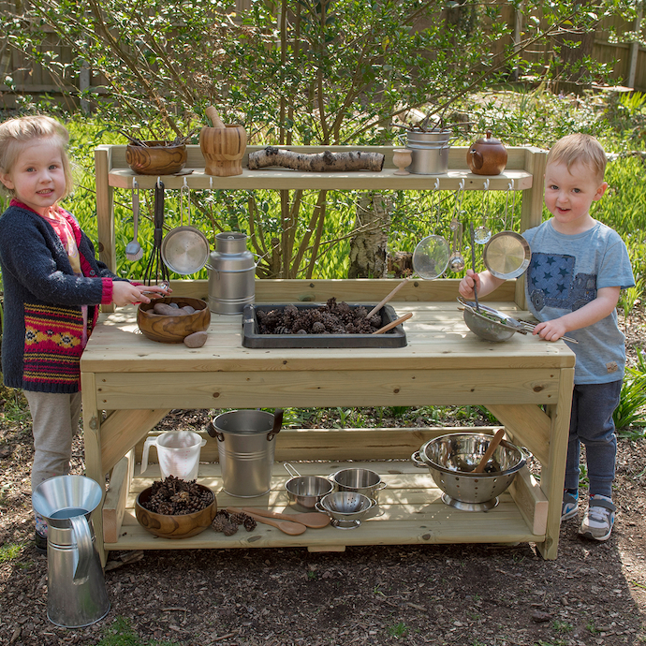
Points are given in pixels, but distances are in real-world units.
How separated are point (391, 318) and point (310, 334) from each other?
0.38 m

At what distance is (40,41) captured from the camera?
4026mm

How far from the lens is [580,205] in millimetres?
3041

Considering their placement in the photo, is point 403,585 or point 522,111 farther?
point 522,111

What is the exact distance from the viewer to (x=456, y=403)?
285cm

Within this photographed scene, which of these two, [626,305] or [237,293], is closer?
[237,293]

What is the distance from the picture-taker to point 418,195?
519cm

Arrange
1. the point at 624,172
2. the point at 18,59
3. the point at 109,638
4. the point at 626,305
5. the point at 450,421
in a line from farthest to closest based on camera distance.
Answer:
the point at 18,59 → the point at 624,172 → the point at 626,305 → the point at 450,421 → the point at 109,638

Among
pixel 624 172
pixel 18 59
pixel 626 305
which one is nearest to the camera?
pixel 626 305

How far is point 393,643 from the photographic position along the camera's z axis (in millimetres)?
2623

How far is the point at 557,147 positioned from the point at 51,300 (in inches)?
73.2

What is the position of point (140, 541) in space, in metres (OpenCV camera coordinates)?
(-0.64, 0.77, 2.90)

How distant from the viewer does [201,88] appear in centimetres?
421

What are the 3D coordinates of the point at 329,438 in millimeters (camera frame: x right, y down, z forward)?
(26, 498, 3589)

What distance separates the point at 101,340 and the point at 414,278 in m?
1.34

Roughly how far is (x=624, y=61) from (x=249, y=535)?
14.3 metres

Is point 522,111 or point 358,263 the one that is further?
point 522,111

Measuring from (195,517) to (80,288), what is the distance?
0.88m

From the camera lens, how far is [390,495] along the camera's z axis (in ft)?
10.9

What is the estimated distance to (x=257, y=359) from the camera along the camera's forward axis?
9.00ft

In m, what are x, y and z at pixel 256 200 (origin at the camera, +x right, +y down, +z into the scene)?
(-0.35, -0.64, 4.42)

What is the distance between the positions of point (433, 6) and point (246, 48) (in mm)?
920

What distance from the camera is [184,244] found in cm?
318
